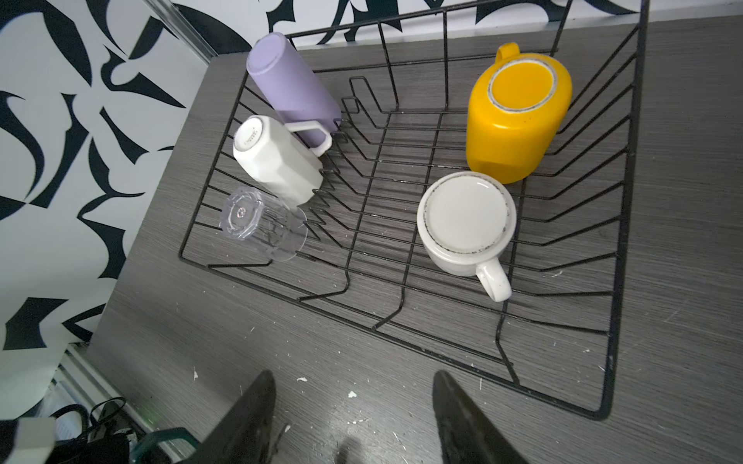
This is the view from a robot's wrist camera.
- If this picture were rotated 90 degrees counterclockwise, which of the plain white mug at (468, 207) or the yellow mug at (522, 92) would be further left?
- the yellow mug
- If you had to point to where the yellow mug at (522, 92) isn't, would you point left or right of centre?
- left
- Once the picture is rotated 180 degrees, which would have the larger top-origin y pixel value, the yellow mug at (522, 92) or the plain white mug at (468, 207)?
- the yellow mug
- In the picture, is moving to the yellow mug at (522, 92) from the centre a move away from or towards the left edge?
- away from
